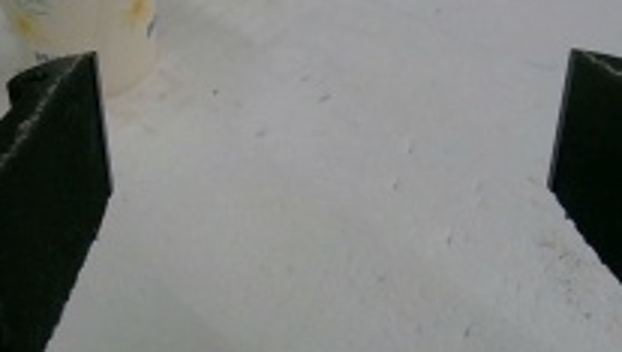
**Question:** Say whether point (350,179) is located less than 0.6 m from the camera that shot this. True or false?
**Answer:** true

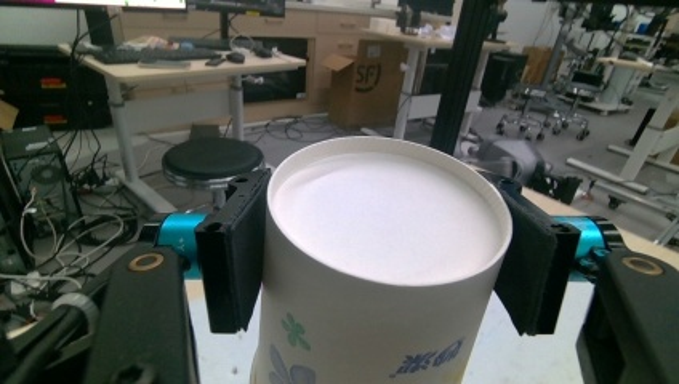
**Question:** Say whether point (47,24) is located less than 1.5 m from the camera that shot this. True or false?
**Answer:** false

